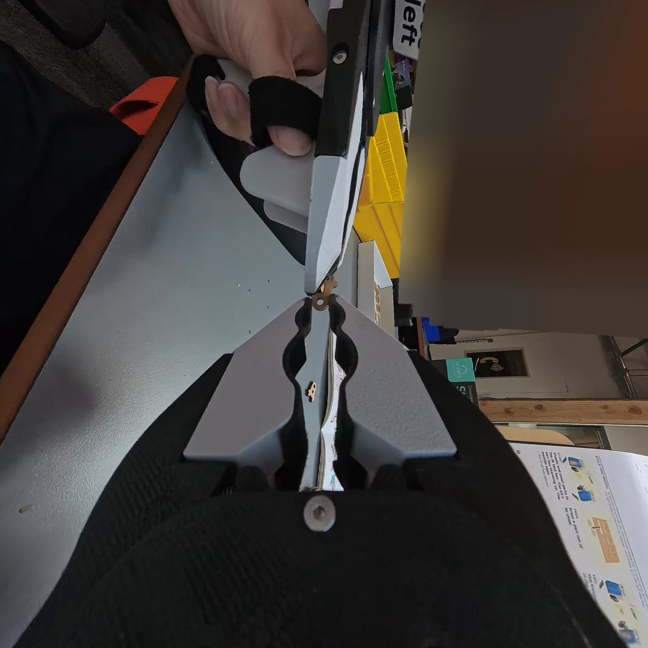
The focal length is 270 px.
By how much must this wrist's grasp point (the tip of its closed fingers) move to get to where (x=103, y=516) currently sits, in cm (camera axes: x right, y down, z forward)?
(-4.2, 5.1, -10.0)

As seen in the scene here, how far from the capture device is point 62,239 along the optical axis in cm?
19.6

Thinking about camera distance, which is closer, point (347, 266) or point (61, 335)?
point (61, 335)

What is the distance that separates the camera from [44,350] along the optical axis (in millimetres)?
104

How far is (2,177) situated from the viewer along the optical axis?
0.18 m

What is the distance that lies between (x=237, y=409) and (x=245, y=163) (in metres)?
0.13

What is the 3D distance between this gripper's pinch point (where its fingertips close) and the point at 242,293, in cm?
8.3

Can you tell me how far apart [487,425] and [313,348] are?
0.791ft

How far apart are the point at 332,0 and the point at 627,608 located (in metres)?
0.79

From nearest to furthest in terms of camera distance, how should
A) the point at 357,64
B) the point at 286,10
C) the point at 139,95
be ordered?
1. the point at 357,64
2. the point at 286,10
3. the point at 139,95

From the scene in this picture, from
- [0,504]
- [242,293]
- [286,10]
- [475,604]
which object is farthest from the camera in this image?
[242,293]

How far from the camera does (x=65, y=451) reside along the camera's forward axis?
0.10 meters

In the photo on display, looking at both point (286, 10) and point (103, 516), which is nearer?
point (103, 516)

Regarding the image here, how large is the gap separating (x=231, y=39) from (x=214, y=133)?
0.209ft

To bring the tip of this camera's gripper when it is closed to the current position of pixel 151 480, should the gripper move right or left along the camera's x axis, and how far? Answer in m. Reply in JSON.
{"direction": "left", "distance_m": 0.036}

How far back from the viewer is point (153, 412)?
0.448ft

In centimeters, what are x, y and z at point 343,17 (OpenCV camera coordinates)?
(0.8, -12.5, 11.0)

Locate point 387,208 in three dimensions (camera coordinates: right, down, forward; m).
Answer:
(0.106, -0.193, 0.453)

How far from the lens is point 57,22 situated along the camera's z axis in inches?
8.30

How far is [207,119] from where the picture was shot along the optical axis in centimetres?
18.6

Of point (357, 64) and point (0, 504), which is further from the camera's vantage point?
point (357, 64)

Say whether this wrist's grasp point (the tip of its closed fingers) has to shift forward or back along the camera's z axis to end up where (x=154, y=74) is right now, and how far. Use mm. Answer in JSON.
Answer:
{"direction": "forward", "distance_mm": 810}

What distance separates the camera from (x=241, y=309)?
0.20m

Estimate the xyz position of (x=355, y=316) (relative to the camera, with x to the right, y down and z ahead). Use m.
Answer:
(0.014, -0.003, 0.116)

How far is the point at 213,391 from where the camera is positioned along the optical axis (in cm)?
8.0

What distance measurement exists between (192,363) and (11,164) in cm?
18.9

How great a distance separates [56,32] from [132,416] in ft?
1.02
